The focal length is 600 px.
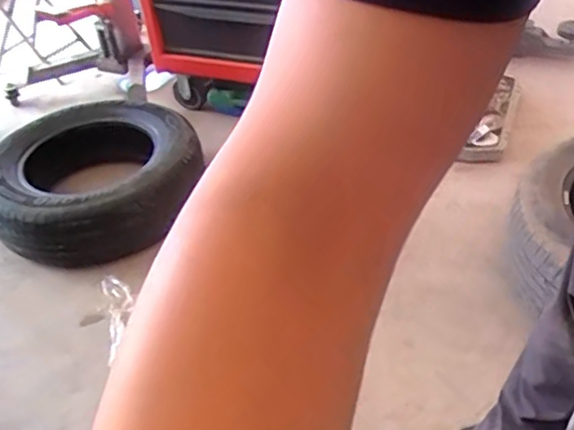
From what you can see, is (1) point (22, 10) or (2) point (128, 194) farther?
(1) point (22, 10)

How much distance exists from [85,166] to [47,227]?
0.438 metres

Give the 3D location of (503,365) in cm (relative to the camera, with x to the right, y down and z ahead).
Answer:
(44.5, 30.9, 122.6)

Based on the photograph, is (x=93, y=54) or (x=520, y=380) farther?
(x=93, y=54)

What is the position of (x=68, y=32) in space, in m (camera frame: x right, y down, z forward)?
(-0.795, -0.665, 2.211)

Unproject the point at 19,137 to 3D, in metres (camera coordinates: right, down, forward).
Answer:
(-0.712, -0.208, 1.621)

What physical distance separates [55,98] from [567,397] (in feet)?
6.549

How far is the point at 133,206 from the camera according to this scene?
4.761 feet

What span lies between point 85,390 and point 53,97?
1363 millimetres

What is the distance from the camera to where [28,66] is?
90.51 inches

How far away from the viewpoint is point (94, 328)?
1370 millimetres

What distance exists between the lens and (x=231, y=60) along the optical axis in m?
1.977

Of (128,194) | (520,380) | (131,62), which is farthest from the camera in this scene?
(131,62)

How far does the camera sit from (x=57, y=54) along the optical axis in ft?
7.493

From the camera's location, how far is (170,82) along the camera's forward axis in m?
2.095

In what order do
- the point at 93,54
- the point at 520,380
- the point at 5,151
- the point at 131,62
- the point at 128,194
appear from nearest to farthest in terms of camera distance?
1. the point at 520,380
2. the point at 128,194
3. the point at 5,151
4. the point at 131,62
5. the point at 93,54

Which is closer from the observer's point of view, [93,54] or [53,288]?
[53,288]

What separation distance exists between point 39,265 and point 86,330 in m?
0.258

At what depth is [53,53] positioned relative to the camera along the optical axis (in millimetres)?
2281

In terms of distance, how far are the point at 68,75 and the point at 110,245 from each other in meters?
1.067

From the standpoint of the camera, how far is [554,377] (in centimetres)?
86.8

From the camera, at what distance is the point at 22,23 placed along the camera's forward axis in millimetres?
2394

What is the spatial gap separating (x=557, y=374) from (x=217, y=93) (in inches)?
55.69
